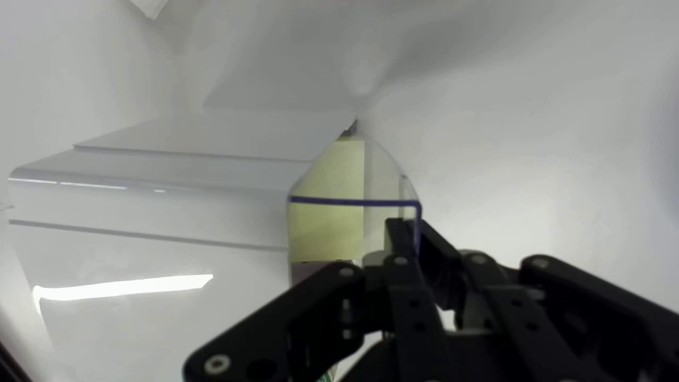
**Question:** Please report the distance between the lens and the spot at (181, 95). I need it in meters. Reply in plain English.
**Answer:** It's roughly 0.269m from the lens.

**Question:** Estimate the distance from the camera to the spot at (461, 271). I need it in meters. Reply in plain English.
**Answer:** The depth is 0.123m.

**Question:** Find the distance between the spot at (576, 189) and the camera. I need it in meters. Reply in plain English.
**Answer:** Close to 0.234m.

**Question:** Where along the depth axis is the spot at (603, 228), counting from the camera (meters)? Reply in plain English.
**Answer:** About 0.240m.

